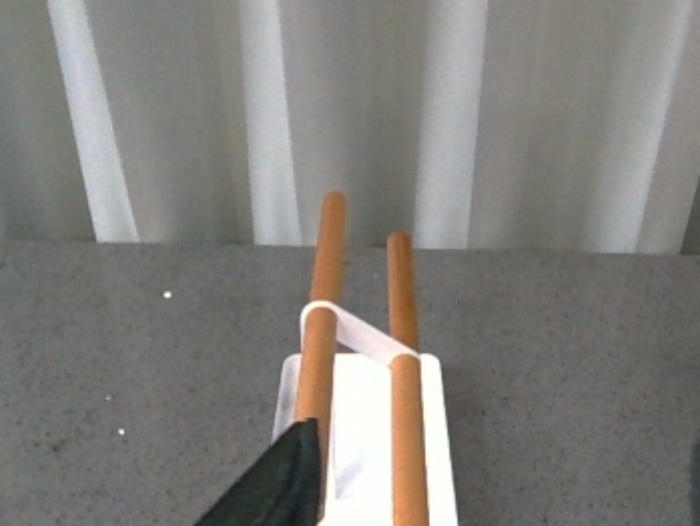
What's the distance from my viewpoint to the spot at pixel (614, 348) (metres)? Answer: 0.589 m
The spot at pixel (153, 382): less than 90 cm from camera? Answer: yes
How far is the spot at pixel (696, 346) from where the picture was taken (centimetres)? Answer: 59.0 cm
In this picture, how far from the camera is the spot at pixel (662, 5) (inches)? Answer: 23.3 in
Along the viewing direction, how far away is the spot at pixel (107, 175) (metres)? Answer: 0.685 m
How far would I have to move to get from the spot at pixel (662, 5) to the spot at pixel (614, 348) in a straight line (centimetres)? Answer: 26.3 cm
